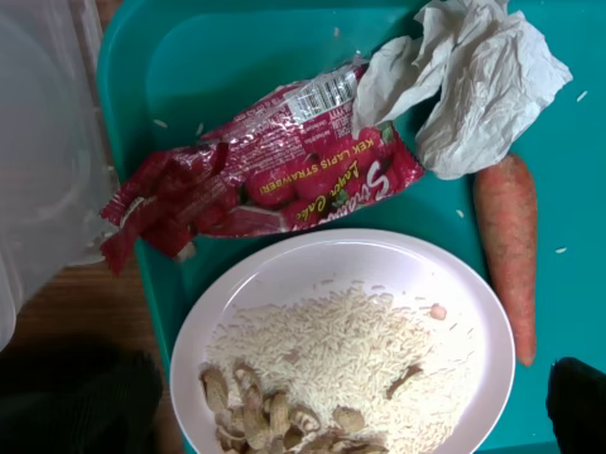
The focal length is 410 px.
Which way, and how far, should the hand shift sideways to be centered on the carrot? To line the gripper up with the carrot, it needs to move 3.0 inches to the right.
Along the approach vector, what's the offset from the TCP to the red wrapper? Ignoring sideways offset, the red wrapper is ahead of the fingertips along the gripper's axis by 4.0 inches.
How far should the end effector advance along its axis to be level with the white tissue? Ignoring sideways offset, the white tissue is ahead of the fingertips along the gripper's axis by 3.2 inches.
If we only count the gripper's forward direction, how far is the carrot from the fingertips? The approach depth from the fingertips to the carrot is about 4.2 inches.
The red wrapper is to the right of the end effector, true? No.
